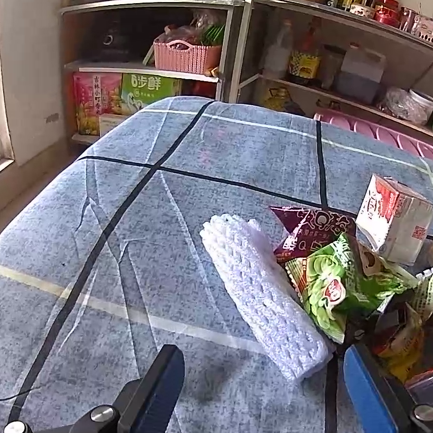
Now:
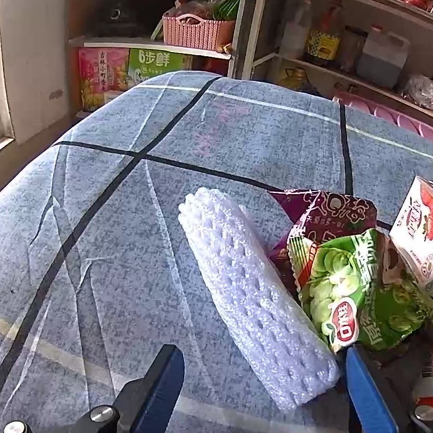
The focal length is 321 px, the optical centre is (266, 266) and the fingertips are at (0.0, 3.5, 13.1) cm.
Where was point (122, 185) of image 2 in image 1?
[145, 189]
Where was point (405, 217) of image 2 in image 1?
[366, 206]
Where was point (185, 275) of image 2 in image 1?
[200, 249]
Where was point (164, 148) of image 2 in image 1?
[174, 161]
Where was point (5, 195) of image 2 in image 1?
[45, 197]
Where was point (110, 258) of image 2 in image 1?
[142, 239]
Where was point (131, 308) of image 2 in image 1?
[161, 272]
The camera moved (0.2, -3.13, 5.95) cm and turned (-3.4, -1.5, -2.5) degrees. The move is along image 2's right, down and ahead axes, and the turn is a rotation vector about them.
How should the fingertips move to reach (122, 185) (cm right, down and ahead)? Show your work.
Match in image 1: (145, 189)
Lens distortion: too large to triangulate
Estimated depth ≈ 19.5 cm
Right of the camera ≈ -9.7 cm
Down from the camera ≈ -5.4 cm
From the fingertips = (right, down, depth) - fingertips = (-9.7, -5.4, 19.5) - (0.0, 3.5, 13.1) = (-9.7, -8.9, 6.4) cm
Is that point where the fingertips would close? no
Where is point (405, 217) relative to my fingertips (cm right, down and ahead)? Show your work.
Match in image 1: (366, 206)
Lens distortion: large, but it has little effect on this depth
Corrected for the turn = (366, 206) rotated by (3.4, 1.5, 2.5) degrees = (380, 190)
Parallax in y = 190 - 217 = -27 px
Pixels from centre = 190 - 266 = -76 px
Depth = (focal length · move down - pixels from centre · move ahead) / parallax = (321 · (-3.13) - (-76) · 5.95) / (-27) = (-1004.73 - (-452.2)) / (-27) = -552.53 / (-27) = 20.5 cm
Right of the camera ≈ 9.6 cm
Down from the camera ≈ -3.4 cm
From the fingertips = (right, down, depth) - fingertips = (9.6, -3.4, 20.5) - (0.0, 3.5, 13.1) = (9.6, -6.9, 7.4) cm
Is that point where the fingertips would close? no
